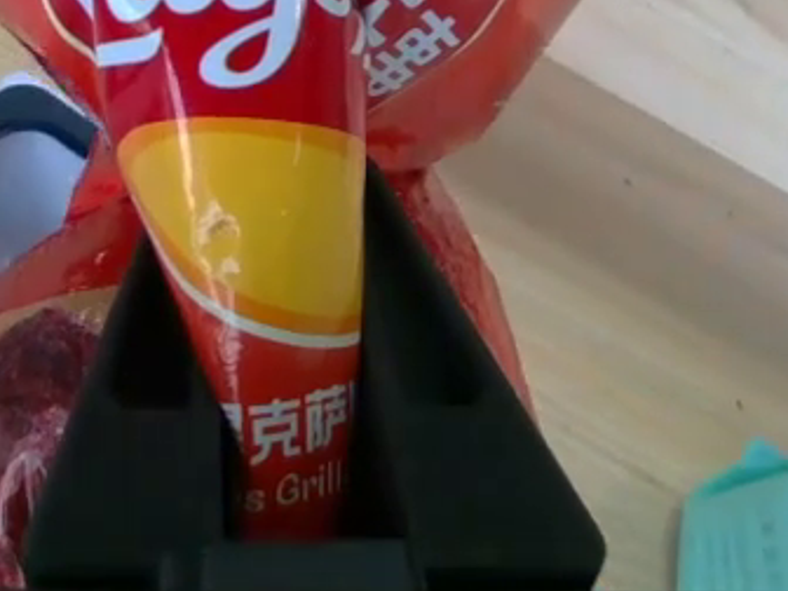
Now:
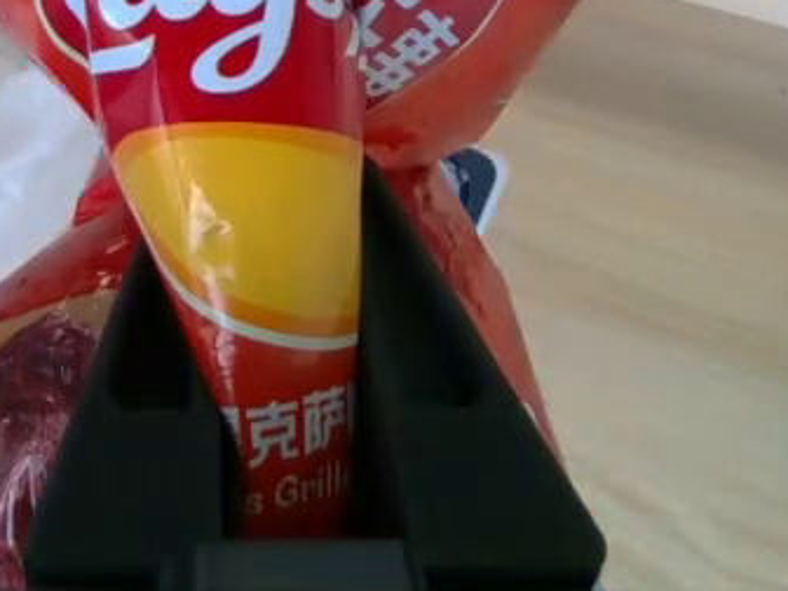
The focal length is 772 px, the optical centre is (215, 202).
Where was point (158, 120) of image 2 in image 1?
moved
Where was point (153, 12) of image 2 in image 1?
moved
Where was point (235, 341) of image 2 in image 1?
moved
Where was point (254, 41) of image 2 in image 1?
moved
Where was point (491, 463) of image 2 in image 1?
on the gripper
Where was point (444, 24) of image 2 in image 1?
on the gripper
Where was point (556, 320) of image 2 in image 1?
hidden
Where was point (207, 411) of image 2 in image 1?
on the gripper
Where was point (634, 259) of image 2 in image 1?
hidden
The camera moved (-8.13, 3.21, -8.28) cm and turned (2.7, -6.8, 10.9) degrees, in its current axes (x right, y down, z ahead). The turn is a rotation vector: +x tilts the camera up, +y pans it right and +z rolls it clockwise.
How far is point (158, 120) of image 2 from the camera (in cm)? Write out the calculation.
In image 1: it moved, so can't triangulate
Depth by eye ≈ 7.1 cm
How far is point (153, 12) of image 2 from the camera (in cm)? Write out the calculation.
In image 1: it moved, so can't triangulate
Depth by eye ≈ 7.1 cm
